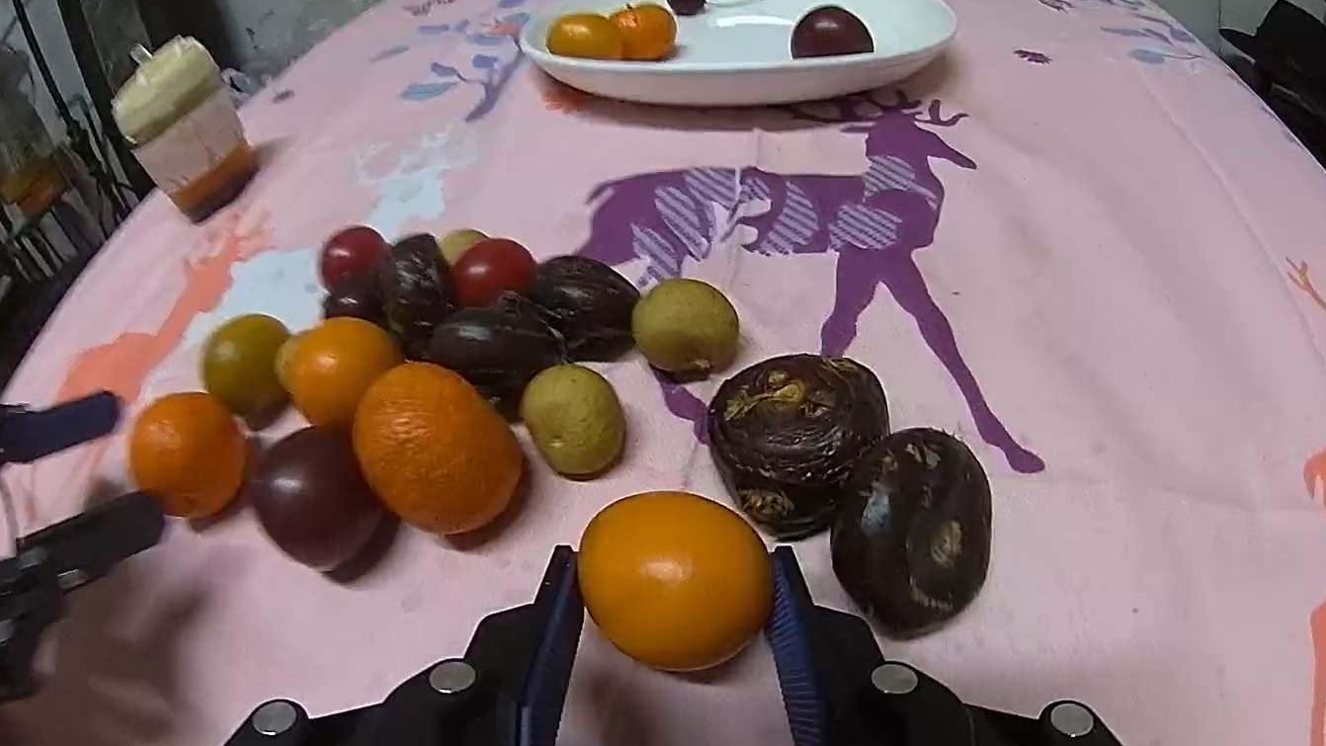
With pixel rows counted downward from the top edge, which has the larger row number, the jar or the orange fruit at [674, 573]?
the orange fruit
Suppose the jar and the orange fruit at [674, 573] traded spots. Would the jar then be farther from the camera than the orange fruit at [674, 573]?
no
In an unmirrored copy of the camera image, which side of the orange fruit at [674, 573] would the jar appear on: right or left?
left
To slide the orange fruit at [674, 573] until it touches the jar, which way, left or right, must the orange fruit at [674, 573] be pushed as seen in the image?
left
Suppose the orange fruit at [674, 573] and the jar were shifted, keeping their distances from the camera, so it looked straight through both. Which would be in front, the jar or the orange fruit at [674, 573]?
the orange fruit
